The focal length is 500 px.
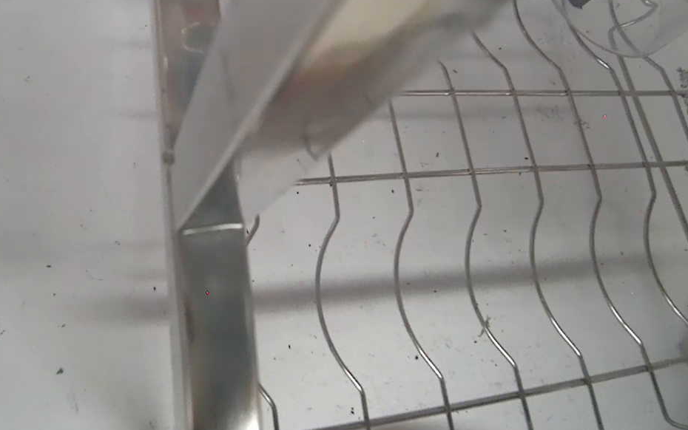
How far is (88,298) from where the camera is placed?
0.665 feet

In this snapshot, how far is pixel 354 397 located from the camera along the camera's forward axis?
0.249m

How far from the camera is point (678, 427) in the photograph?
13.34 inches

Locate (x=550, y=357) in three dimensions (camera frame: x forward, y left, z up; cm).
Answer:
(30.4, -10.1, -6.8)

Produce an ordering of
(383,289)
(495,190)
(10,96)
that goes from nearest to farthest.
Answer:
(10,96), (383,289), (495,190)

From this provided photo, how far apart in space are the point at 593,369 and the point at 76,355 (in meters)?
0.268

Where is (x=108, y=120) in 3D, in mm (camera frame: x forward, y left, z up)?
(220, 114, 43)

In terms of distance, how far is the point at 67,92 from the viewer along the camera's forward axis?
21.3 cm

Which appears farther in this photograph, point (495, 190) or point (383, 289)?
point (495, 190)

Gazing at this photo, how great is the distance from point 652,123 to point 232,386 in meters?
0.383

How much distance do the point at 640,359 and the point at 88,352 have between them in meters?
0.297

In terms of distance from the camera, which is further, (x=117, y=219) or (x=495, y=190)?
(x=495, y=190)

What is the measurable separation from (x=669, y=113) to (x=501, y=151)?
15.0 cm

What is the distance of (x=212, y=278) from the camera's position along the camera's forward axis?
79mm

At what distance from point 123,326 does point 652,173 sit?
0.334m

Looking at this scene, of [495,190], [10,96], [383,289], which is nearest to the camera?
[10,96]

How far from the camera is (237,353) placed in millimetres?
78

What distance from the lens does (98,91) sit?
0.220 metres

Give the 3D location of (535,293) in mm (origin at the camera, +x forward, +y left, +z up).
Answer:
(306, -96, -38)

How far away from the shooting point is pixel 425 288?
0.274 m

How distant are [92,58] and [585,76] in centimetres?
30.8

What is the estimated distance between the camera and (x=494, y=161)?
312 mm
